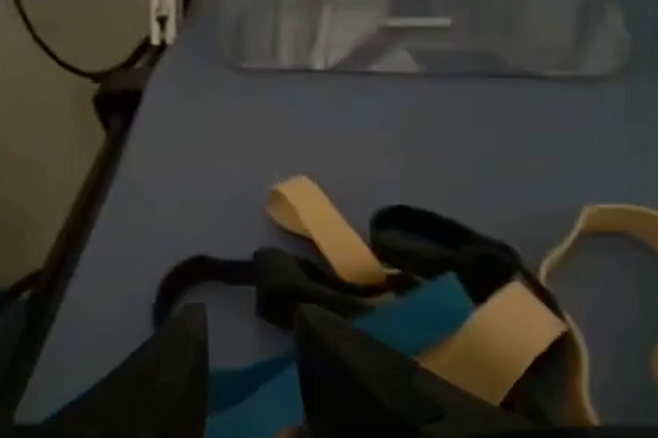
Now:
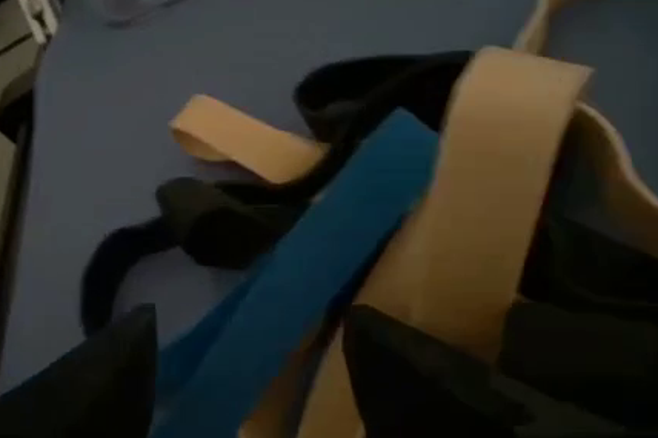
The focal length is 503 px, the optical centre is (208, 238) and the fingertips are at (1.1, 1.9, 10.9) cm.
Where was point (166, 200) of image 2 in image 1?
[258, 258]
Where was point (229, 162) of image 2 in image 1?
[307, 239]
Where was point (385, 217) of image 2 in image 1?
[418, 336]
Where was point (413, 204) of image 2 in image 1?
[441, 338]
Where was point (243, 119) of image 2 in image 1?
[334, 216]
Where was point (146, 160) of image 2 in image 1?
[232, 205]
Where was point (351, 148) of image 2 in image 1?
[410, 282]
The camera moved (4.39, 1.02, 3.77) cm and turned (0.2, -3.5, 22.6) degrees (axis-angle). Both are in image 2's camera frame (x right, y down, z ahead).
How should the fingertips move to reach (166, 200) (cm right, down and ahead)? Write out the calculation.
Match in image 1: (258, 258)
Lens distortion: small
Without the rotation = (258, 258) rotated by (-0.2, 3.5, -22.6) degrees = (293, 233)
Disparity in x = 293 - 166 = 127 px
Pixels from centre = 293 - 208 = 85 px
Depth = (focal length * move right - pixels from centre * move ahead) / disparity = (503 * 4.39 - 85 * 3.77) / 127 = (2208.17 - 320.45) / 127 = 1887.72 / 127 = 14.9 cm
Right of the camera = (x - centre x) * depth / focal length = (166 - 208) * 14.9 / 503 = -1.2 cm
Down from the camera = (y - centre y) * depth / focal length = (200 - 238) * 14.9 / 503 = -1.1 cm
From the fingertips = (right, down, depth) - fingertips = (-1.2, -1.1, 14.9) - (1.1, 1.9, 10.9) = (-2.3, -3.0, 4.0) cm
Is that point where the fingertips would close? no
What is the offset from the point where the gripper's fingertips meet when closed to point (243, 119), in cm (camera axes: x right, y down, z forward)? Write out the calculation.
Match in image 1: (334, 216)
Lens distortion: small
Without the rotation = (334, 216) rotated by (-0.2, 3.5, -22.6) degrees = (348, 164)
Disparity in x = 348 - 243 = 105 px
Pixels from centre = 348 - 208 = 140 px
Depth = (focal length * move right - pixels from centre * move ahead) / disparity = (503 * 4.39 - 140 * 3.77) / 105 = (2208.17 - 527.8) / 105 = 1680.37 / 105 = 16.0 cm
Right of the camera = (x - centre x) * depth / focal length = (243 - 208) * 16.0 / 503 = 1.1 cm
Down from the camera = (y - centre y) * depth / focal length = (119 - 238) * 16.0 / 503 = -3.8 cm
From the fingertips = (right, down, depth) - fingertips = (1.1, -3.8, 16.0) - (1.1, 1.9, 10.9) = (0.0, -5.7, 5.1) cm
Is that point where the fingertips would close? no
